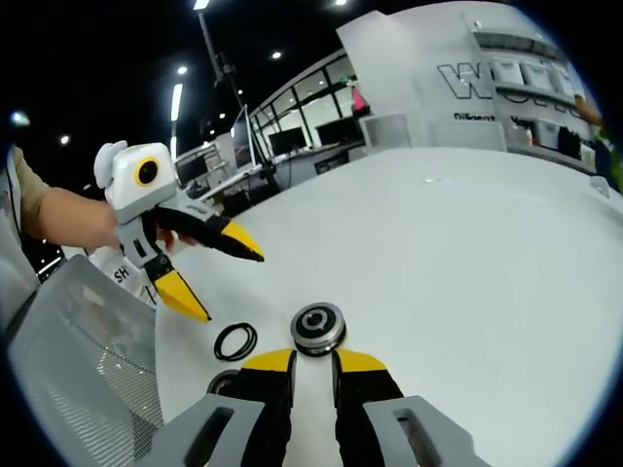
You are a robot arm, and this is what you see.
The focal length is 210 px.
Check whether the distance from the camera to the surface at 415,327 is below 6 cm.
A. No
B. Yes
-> A
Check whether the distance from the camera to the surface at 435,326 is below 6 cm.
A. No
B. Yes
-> A
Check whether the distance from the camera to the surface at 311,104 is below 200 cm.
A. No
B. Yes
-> A
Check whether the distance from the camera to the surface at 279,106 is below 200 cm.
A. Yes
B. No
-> B
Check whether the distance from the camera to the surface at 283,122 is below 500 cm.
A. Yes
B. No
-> A
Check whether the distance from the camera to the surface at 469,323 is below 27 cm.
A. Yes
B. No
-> A
